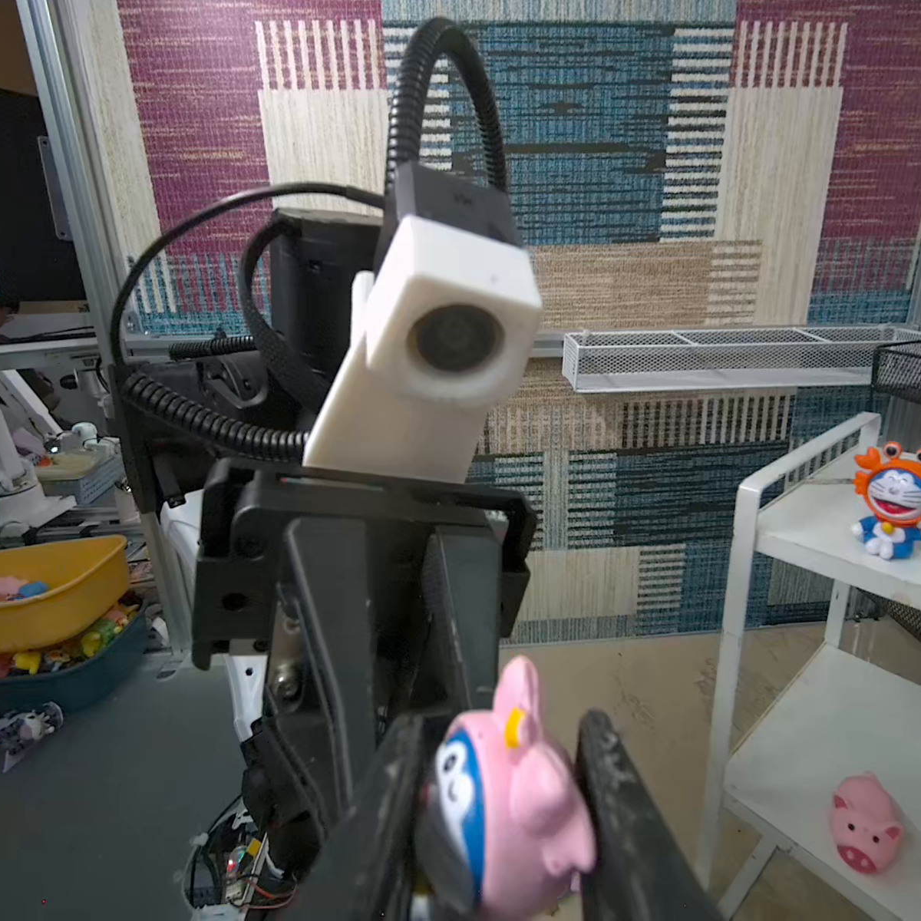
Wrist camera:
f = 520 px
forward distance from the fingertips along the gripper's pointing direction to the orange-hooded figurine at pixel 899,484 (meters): 0.142
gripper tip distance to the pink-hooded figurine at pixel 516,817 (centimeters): 2.2
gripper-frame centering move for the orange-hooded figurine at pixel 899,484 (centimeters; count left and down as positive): (-18.5, 3.1)
